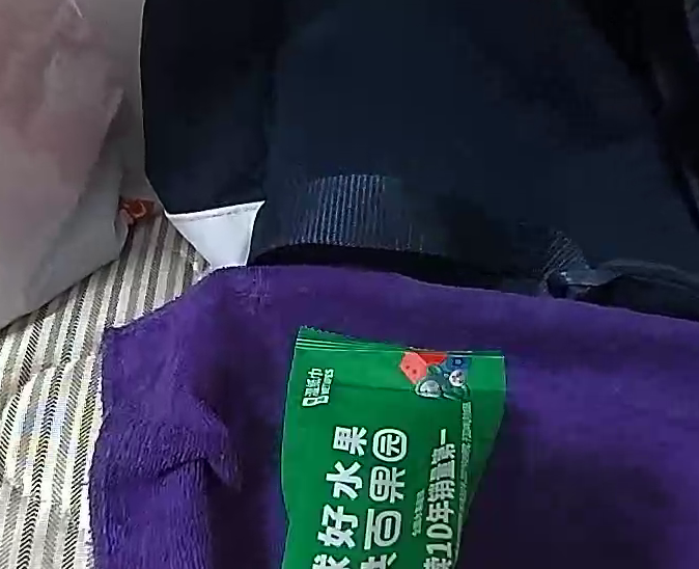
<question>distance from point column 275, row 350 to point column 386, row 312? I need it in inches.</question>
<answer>About 1.7 inches.</answer>
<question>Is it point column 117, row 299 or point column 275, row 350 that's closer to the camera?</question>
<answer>Point column 275, row 350.</answer>
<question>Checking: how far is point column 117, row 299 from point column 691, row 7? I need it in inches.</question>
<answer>About 10.3 inches.</answer>
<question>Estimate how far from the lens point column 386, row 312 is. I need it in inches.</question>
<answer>About 9.4 inches.</answer>
